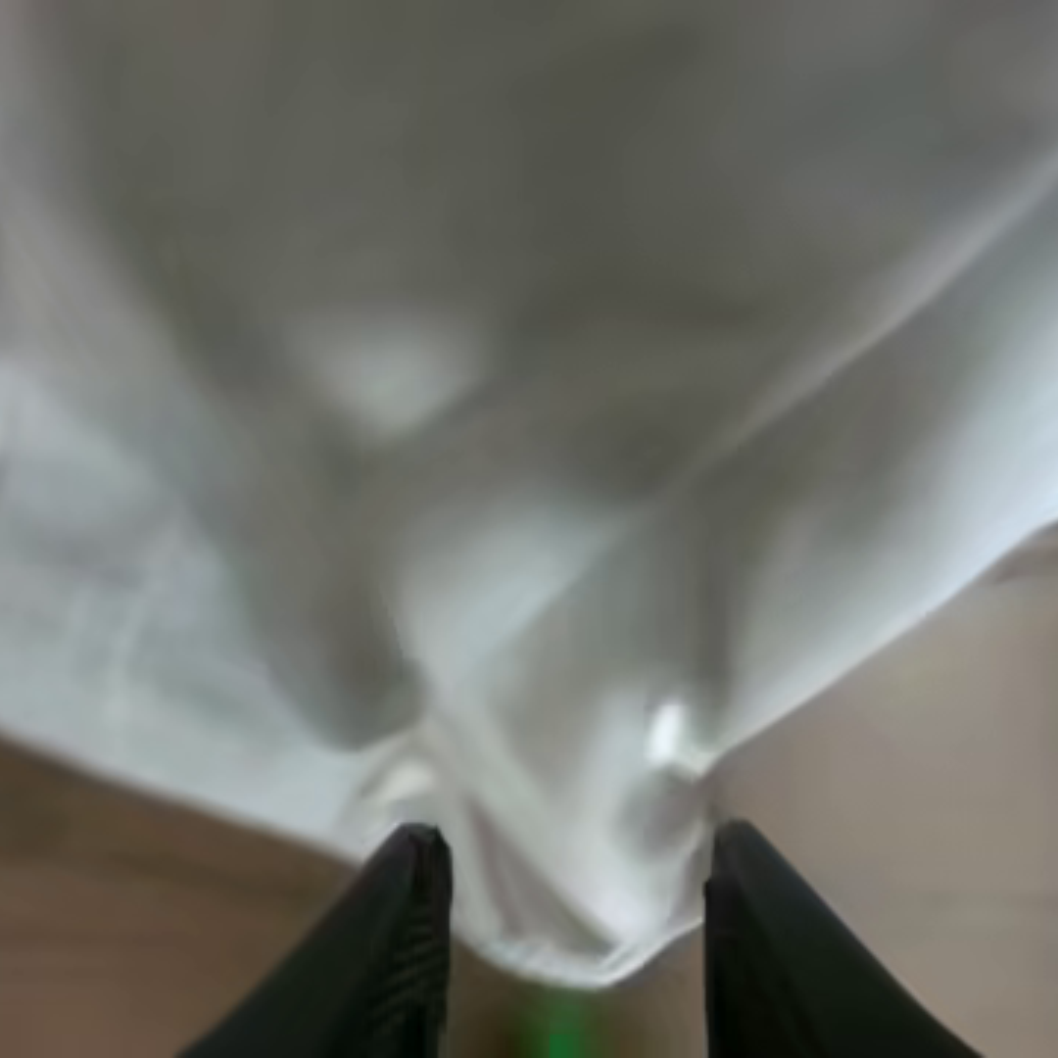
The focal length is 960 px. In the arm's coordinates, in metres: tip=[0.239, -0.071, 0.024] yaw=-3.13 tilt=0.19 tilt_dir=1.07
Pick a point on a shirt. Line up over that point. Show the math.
Shirt: pixel (492, 439)
Going straight down, the gripper lands at: (577, 632)
Gap right in the picture: about -0.011 m
Gap up in the picture: about 0.027 m
Picture right, in the arm's axes = (cos(yaw), sin(yaw)) = (cos(-3.13), sin(-3.13)) = (-1.000, -0.012)
Picture up, in the arm's axes = (-sin(yaw), cos(yaw)) = (0.012, -1.000)
Move = gap right * picture right + gap up * picture up = -0.011 * (-1.000, -0.012) + 0.027 * (0.012, -1.000) = (0.011, -0.027) m
New position = tip + move = (0.239, -0.071) + (0.011, -0.027) = (0.250, -0.098) m
Length of the move = sqrt(0.011^2 + (-0.027)^2) = 0.029 m
Already lined up (within 0.02 m)? 0.029 >= 0.02, so no
